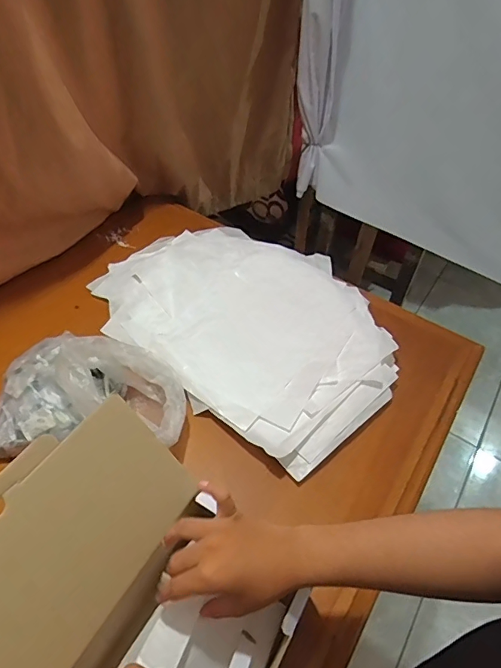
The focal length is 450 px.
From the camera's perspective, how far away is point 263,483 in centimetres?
60.9

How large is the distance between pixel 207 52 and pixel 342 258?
3.577ft

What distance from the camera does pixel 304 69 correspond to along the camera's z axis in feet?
3.171

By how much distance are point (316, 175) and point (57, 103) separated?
63.0 cm

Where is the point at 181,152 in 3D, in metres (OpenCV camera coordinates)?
(-0.153, -0.403, 1.006)

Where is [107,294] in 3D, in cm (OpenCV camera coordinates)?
(-25.4, -7.0, 81.0)

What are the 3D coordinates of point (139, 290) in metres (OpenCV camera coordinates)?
(-0.195, -0.076, 0.795)

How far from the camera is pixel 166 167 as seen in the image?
100.1 centimetres

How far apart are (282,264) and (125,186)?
35.5cm

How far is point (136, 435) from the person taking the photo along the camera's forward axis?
450 mm

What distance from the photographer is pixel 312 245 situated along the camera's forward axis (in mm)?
1884

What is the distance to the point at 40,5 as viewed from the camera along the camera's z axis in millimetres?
631

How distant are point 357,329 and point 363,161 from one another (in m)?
0.778

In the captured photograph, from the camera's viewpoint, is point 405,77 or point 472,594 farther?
point 405,77

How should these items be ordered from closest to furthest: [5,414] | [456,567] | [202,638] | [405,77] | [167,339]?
[456,567], [202,638], [5,414], [167,339], [405,77]

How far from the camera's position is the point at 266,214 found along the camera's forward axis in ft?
6.643

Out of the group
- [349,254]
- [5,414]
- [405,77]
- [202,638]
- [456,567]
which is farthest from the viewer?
[349,254]

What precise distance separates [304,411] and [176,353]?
0.217m

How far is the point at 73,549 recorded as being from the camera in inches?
15.95

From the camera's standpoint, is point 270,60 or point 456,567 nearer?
point 456,567

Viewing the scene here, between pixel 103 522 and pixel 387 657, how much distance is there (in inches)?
41.42

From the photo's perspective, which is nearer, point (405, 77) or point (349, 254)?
point (405, 77)

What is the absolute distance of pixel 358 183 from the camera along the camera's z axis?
1.400 metres
